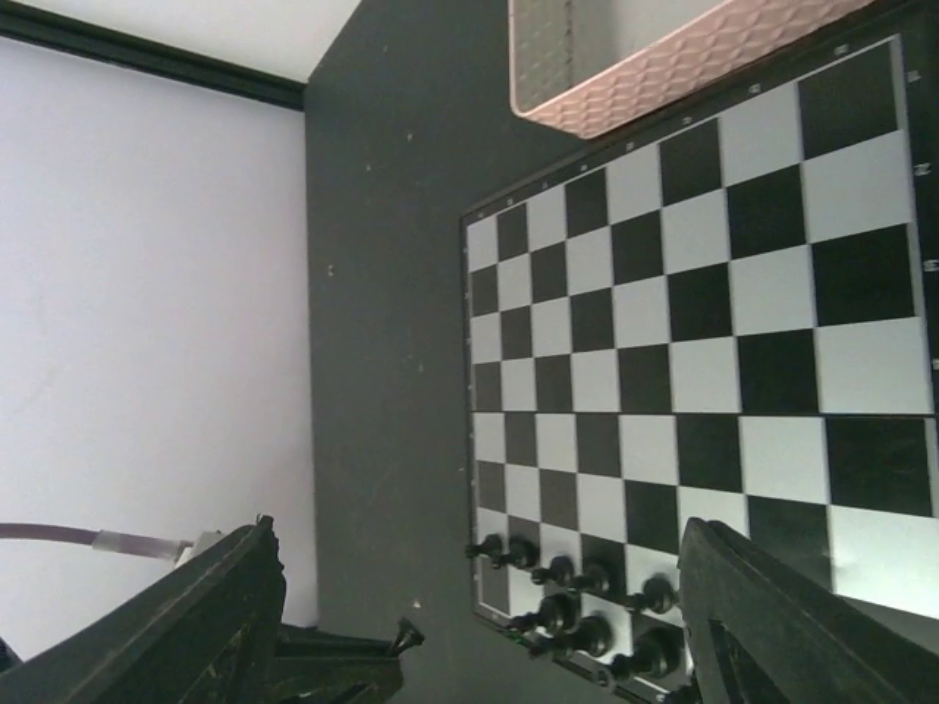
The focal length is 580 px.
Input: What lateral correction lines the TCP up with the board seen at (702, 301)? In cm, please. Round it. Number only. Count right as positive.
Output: +10
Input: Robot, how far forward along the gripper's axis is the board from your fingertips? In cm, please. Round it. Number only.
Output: 16
